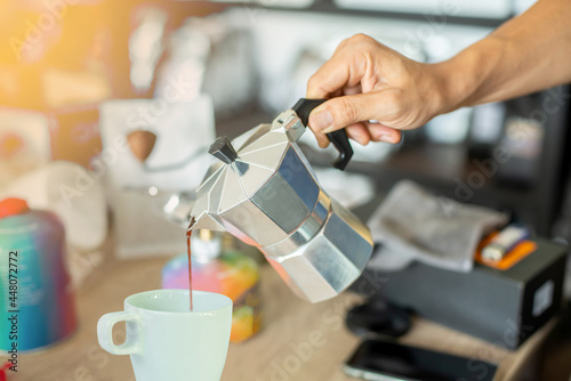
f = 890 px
- est. length of the coffee cup rim: 83 mm
- the stovetop espresso maker real width: 152 mm
- the stovetop espresso maker camera range: 706 mm
